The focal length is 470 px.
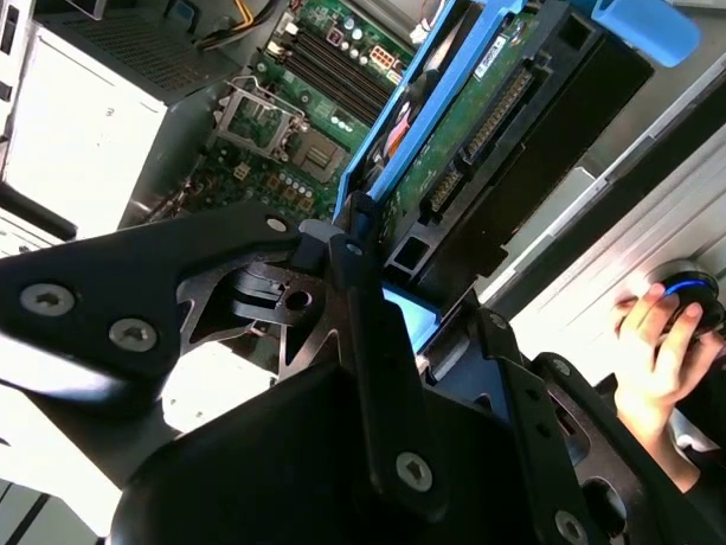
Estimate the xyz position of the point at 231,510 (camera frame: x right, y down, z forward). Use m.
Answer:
(-0.016, 0.029, 0.057)

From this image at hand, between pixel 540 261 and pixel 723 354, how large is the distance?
0.563 metres

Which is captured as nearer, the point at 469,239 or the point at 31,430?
the point at 31,430

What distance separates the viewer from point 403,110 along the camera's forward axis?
0.606 feet

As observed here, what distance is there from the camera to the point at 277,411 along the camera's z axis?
0.238 feet

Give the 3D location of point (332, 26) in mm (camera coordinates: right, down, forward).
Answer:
(-25, -197, 374)

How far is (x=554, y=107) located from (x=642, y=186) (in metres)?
0.198

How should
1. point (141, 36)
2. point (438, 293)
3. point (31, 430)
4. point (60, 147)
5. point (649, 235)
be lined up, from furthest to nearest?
point (649, 235), point (141, 36), point (60, 147), point (438, 293), point (31, 430)

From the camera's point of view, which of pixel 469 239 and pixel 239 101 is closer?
pixel 469 239

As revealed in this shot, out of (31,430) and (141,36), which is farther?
(141,36)

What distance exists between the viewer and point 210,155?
44.1 cm

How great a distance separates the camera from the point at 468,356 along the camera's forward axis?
0.402 ft

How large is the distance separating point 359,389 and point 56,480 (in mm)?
47

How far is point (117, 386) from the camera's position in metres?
0.063

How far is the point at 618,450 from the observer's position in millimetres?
99

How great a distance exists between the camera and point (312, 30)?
1.237ft

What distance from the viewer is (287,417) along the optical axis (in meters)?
0.072

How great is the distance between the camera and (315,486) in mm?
64

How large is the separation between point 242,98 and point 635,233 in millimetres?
398

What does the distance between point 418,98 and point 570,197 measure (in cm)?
16.5

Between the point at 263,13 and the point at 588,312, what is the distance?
0.439 metres

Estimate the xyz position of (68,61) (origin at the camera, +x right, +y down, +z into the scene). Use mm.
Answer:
(-171, -122, 270)

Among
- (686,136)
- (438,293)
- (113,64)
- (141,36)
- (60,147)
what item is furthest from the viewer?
(141,36)
